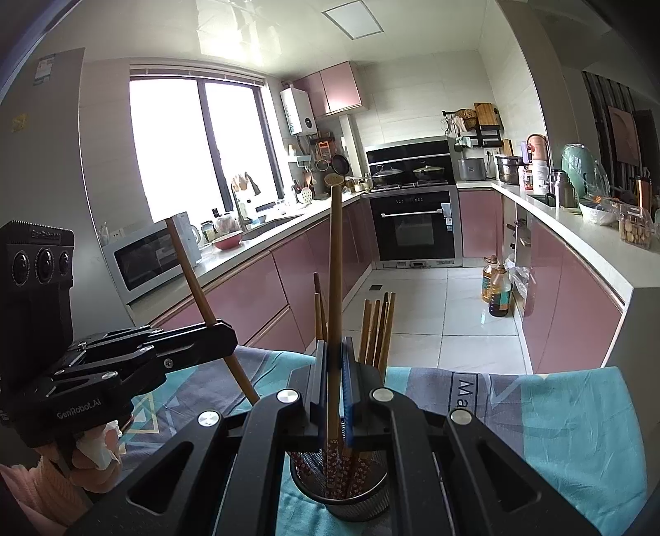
Input: Distance, point (317, 207) to point (289, 218)? Report lengths in feet.
Output: 0.8 feet
Input: Estimate depth: point (508, 208). Report lengths in feet.
Output: 4.6 feet
Input: Range to point (272, 294)? Report lengths in feet.
Output: 4.1 feet
Input: Distance of point (317, 207) from the lens? Report lengths in feet.
Output: 6.5 feet
Input: Looking at this photo, is point (419, 370) farther from the camera than point (289, 218)? True or false?
Output: false
